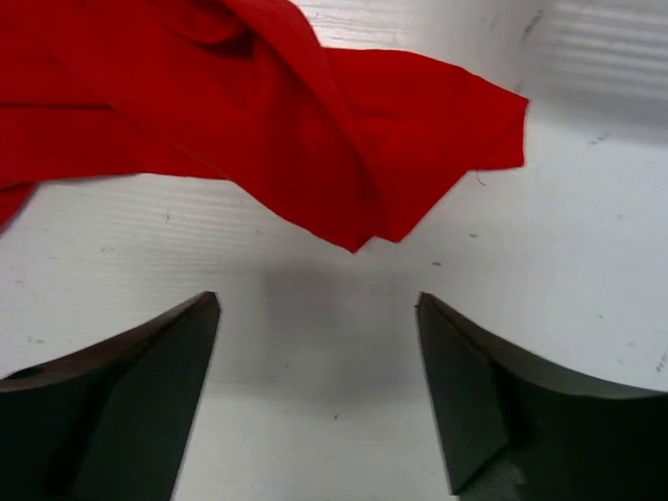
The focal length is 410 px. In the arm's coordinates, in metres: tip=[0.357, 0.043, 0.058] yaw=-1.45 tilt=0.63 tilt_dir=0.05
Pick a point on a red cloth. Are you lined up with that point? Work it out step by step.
Red cloth: at (349, 141)
Spot straight below the gripper: (315, 266)
Offset right in the picture ≈ 0.011 m
Offset up in the picture ≈ 0.057 m
Picture right, in the arm's axes = (cos(yaw), sin(yaw)) = (cos(-1.45), sin(-1.45)) = (0.121, -0.993)
Picture up, in the arm's axes = (-sin(yaw), cos(yaw)) = (0.993, 0.121)
Move = offset right · picture right + offset up · picture up = 0.011 · (0.121, -0.993) + 0.057 · (0.993, 0.121) = (0.058, -0.004) m
New position = tip + move = (0.357, 0.043) + (0.058, -0.004) = (0.415, 0.039) m
Distance to move = √(0.058² + (-0.004)²) = 0.058 m
Lined up (within 0.02 m)? 0.058 ≥ 0.02, so no
